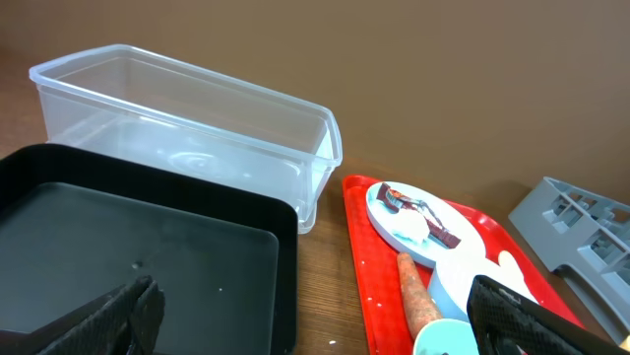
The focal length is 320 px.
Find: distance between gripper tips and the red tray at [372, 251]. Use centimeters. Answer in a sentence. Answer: The red tray at [372, 251] is located 31.6 centimeters from the end effector's fingertips.
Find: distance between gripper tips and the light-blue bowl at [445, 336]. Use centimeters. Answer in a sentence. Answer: The light-blue bowl at [445, 336] is located 23.2 centimeters from the end effector's fingertips.
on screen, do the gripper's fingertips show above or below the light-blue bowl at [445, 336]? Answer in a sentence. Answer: In the picture, the gripper's fingertips are above the light-blue bowl at [445, 336].
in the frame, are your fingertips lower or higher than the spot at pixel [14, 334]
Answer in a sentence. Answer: In the frame, the fingertips appear higher than the spot at pixel [14, 334].
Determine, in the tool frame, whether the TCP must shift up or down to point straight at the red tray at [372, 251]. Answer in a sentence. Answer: In the gripper's frame, pointing straight at the red tray at [372, 251] requires the gripper to move down.
